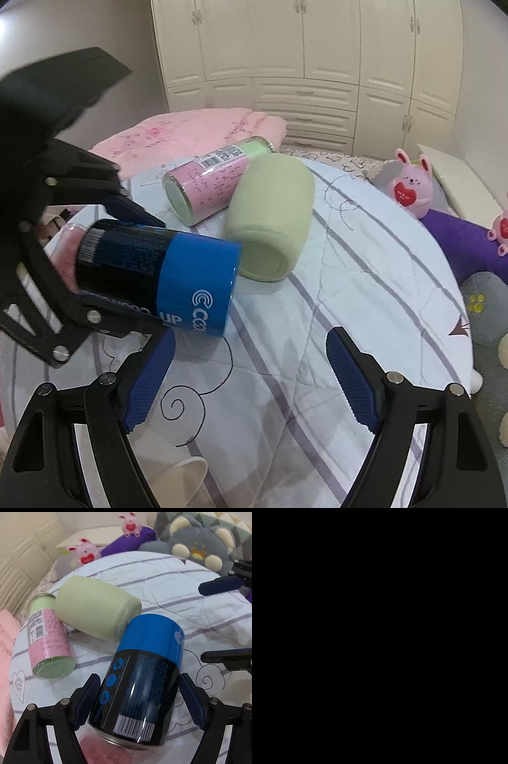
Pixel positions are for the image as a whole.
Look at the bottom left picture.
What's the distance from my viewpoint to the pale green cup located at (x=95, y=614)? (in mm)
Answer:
approximately 140 mm
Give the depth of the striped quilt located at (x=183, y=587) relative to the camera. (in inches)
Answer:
approximately 7.6 in
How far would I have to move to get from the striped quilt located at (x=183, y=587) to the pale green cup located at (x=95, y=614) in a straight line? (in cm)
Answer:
approximately 15.4 cm
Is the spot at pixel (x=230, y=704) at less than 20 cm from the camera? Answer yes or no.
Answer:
yes
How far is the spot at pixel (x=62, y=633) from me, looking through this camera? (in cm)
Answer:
approximately 16.4 cm
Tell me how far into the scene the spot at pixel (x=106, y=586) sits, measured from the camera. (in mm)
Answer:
approximately 145 mm
